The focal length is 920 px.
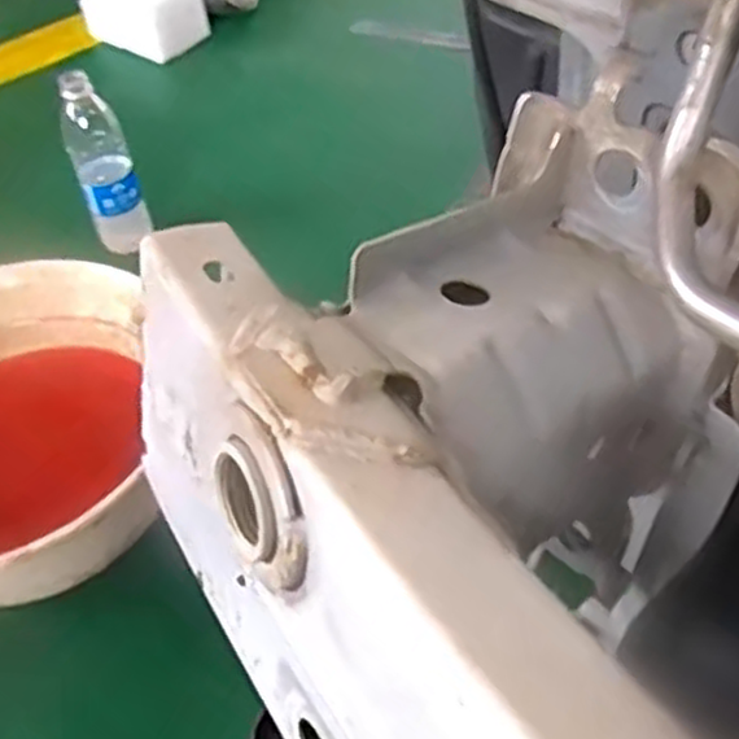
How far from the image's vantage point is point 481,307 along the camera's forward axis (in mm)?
270

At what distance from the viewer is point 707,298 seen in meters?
0.249

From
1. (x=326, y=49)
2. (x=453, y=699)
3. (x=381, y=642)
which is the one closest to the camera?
(x=453, y=699)

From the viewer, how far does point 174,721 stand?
0.728 m

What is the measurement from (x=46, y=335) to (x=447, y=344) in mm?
792

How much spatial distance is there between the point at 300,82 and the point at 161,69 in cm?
23.5

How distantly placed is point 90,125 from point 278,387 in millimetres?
868

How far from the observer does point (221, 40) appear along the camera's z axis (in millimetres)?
1428

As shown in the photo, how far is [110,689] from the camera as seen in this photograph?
2.462 ft

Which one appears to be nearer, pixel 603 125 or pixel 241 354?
pixel 241 354

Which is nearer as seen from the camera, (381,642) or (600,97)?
(381,642)

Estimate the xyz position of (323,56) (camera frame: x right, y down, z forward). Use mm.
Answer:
(-68, -464, 1342)

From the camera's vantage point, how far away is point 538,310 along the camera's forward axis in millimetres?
271

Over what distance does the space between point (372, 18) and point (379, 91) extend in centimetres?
16.3

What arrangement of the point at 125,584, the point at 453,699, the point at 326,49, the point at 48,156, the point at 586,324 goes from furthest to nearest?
1. the point at 48,156
2. the point at 326,49
3. the point at 125,584
4. the point at 586,324
5. the point at 453,699

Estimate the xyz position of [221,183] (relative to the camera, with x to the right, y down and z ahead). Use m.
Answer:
(-0.206, -0.259, 1.272)

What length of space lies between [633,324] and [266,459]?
131 mm

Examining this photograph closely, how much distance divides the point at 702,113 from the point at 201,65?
124.5cm

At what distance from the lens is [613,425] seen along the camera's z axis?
0.958 ft

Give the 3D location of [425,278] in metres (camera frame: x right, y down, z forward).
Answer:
(0.017, -0.028, 0.276)

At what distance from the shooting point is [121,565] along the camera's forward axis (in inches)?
31.62

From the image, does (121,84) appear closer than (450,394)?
No

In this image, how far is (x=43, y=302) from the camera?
93.6 cm
